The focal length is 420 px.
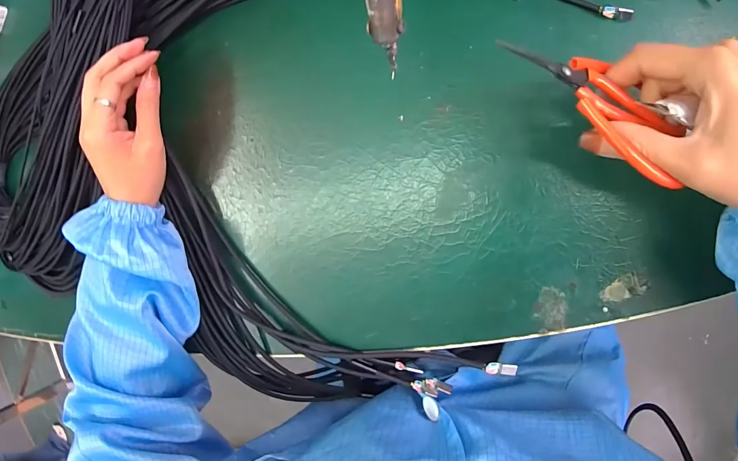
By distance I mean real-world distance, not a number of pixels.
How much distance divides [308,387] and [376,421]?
7.8 centimetres

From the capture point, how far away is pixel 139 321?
25.8 cm

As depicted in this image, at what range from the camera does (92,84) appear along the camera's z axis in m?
0.23

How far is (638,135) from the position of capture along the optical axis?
150 mm

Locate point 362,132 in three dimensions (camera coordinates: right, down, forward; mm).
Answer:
(-5, -63, 265)

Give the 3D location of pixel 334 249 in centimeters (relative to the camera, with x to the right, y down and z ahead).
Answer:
(-2.3, 1.3, 27.8)

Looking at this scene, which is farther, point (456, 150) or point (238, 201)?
point (238, 201)

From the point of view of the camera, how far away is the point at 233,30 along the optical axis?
0.907 ft

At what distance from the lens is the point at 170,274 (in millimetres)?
261

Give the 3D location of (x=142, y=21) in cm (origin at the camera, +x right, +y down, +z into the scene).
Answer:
(-18.8, -17.0, 27.4)

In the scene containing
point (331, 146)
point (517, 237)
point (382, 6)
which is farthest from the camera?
point (331, 146)

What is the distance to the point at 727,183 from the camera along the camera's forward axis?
131mm

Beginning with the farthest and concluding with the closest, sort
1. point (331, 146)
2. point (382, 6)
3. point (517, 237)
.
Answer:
point (331, 146)
point (517, 237)
point (382, 6)

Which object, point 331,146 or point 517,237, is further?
point 331,146

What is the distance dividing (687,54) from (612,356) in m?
0.39

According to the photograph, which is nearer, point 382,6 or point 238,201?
point 382,6

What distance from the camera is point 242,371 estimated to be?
31.4 centimetres

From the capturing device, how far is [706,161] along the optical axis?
0.432ft

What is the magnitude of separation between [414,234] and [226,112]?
0.16m

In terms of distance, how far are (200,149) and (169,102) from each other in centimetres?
5.2

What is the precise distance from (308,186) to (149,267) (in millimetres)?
123

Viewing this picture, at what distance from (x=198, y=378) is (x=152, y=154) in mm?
206

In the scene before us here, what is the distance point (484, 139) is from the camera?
245 millimetres
